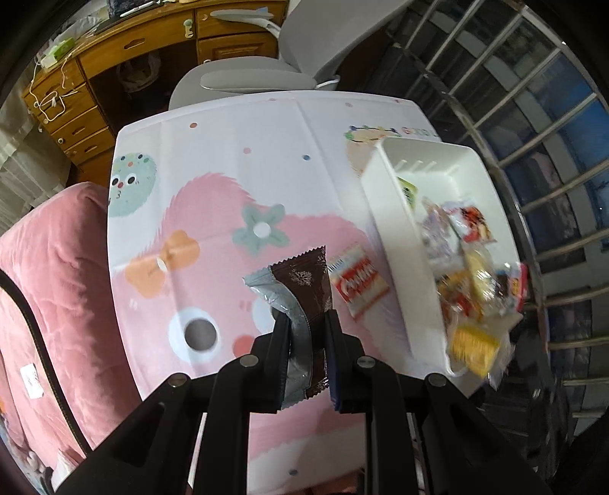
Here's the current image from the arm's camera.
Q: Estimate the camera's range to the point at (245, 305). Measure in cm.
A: 27.5
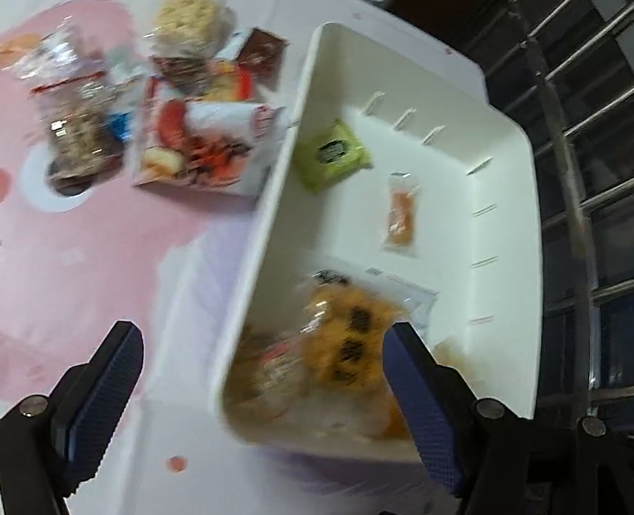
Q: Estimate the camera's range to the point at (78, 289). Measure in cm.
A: 24.4
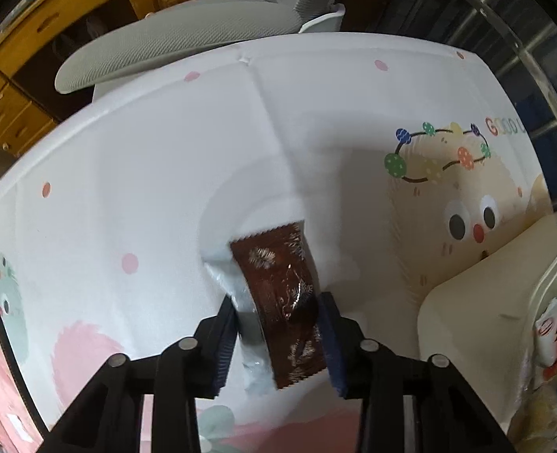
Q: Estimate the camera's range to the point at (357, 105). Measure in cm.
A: 14.9
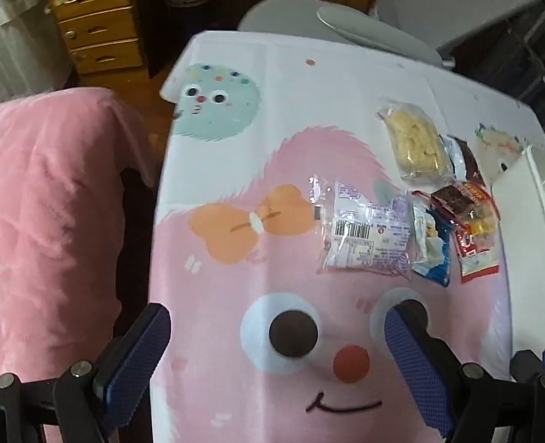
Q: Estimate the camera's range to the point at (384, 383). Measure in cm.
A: 23.1
